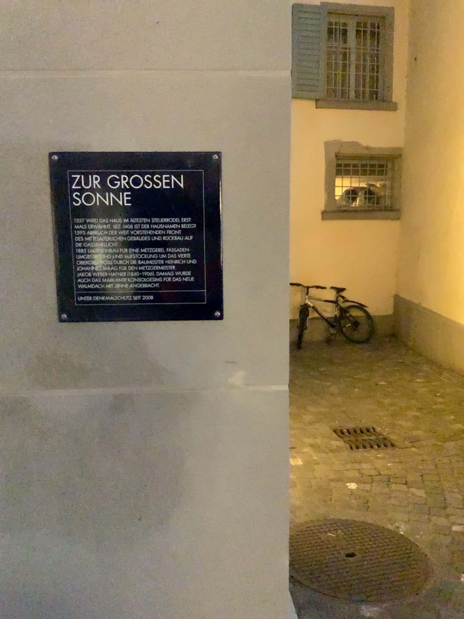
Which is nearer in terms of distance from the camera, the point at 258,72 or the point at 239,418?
the point at 258,72

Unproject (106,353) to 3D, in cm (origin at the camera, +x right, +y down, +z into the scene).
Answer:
(-22, 9, 89)

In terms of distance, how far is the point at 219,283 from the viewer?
2.88 feet

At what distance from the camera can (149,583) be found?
0.95 m

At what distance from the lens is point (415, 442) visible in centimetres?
386

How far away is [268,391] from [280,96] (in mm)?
495

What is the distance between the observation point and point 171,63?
0.83m

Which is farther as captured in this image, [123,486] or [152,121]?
[123,486]

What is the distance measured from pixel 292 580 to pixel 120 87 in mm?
2091

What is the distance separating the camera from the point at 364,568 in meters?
2.30

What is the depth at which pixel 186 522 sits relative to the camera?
93cm

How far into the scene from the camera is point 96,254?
0.86 m

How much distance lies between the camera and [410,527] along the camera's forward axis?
2666mm

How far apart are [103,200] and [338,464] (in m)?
3.07

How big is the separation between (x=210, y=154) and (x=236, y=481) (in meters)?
0.57

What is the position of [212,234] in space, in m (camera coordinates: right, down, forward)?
(-0.03, -0.11, 0.86)

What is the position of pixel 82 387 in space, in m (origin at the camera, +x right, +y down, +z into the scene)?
(-0.26, 0.15, 0.90)

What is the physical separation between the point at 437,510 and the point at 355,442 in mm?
1059

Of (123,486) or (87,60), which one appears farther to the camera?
(123,486)

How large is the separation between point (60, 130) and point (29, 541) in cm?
72

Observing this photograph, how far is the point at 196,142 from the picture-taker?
33.3 inches
